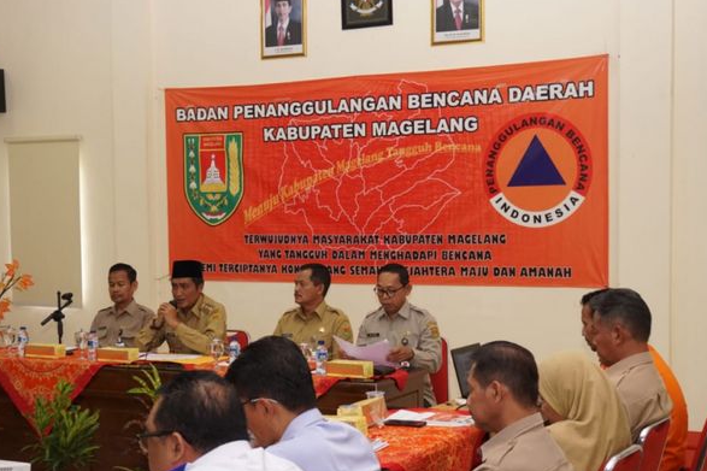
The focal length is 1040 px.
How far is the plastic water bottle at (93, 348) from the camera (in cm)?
595.3
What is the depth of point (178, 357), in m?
5.99
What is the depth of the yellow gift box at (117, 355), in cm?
587.1
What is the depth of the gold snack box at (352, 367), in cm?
516.0
